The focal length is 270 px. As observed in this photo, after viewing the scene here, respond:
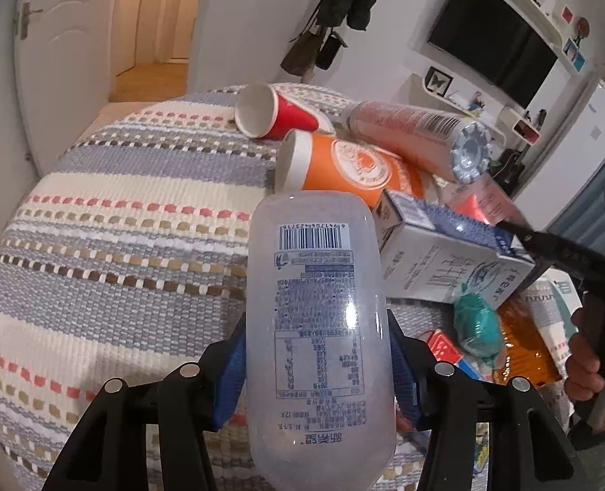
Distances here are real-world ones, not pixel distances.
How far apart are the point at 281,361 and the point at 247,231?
0.356 ft

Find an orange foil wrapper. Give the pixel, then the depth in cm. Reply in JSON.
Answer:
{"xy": [527, 346], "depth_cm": 16.1}

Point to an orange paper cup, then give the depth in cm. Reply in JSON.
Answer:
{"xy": [349, 170], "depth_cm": 16.9}

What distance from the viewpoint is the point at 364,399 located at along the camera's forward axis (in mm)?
81

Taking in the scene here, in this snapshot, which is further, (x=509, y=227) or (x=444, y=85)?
(x=444, y=85)

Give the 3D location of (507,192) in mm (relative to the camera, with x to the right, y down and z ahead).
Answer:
(2019, -545, 2096)

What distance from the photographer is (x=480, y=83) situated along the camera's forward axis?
4.665 feet

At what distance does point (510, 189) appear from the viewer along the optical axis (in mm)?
2092

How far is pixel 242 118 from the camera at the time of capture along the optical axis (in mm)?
236

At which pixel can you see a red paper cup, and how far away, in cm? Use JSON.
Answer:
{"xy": [274, 112], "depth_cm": 21.3}

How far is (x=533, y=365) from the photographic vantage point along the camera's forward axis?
14.7 cm

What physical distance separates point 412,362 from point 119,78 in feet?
10.08

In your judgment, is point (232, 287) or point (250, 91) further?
point (250, 91)

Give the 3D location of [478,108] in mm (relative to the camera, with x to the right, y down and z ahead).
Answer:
(1320, -1057, 1552)

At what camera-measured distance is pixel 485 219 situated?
0.21 meters

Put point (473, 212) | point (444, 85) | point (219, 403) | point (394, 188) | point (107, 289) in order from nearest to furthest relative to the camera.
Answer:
1. point (219, 403)
2. point (107, 289)
3. point (394, 188)
4. point (473, 212)
5. point (444, 85)

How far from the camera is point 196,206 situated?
180 mm

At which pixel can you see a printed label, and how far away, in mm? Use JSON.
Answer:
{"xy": [319, 333], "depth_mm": 89}

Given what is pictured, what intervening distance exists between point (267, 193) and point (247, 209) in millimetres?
23

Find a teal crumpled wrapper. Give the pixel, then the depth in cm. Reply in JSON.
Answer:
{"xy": [478, 324], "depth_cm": 14.5}

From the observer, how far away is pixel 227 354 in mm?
86

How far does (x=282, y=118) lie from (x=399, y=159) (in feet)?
0.34
